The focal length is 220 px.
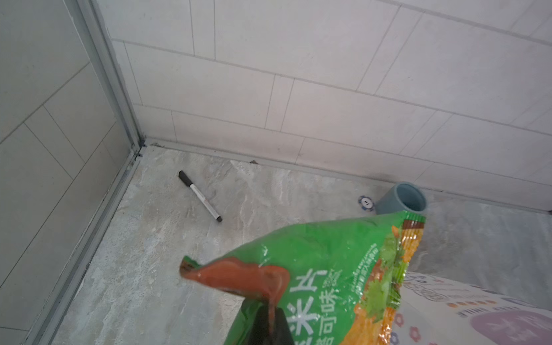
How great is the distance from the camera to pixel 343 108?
49.3 cm

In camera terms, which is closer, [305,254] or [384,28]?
[305,254]

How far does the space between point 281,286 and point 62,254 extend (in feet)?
1.542

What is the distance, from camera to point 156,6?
366 millimetres

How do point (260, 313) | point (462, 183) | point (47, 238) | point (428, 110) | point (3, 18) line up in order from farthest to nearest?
point (462, 183)
point (428, 110)
point (47, 238)
point (3, 18)
point (260, 313)

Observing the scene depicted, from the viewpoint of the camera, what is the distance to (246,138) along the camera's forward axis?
56.0 cm

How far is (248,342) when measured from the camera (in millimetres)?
68

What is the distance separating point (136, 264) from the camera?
35.6 centimetres

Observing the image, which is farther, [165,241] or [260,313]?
[165,241]

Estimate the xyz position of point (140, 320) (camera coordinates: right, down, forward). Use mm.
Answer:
(-204, 209, 313)

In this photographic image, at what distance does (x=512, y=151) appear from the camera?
0.564 metres

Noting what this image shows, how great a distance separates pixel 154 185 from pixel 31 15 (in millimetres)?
279

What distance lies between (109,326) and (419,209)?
0.603 metres

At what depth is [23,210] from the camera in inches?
11.54

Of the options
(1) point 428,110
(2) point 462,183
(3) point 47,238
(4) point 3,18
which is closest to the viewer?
(4) point 3,18

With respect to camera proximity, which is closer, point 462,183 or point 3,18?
point 3,18

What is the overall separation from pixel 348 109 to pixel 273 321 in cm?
47.6

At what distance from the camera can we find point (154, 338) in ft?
0.996

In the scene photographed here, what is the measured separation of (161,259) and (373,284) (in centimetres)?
36.6

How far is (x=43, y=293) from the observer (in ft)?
1.084

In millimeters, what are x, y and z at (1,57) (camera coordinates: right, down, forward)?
(-316, -124, 251)

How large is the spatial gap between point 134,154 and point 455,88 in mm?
685

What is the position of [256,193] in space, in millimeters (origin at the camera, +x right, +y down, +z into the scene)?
(-47, 46, 497)
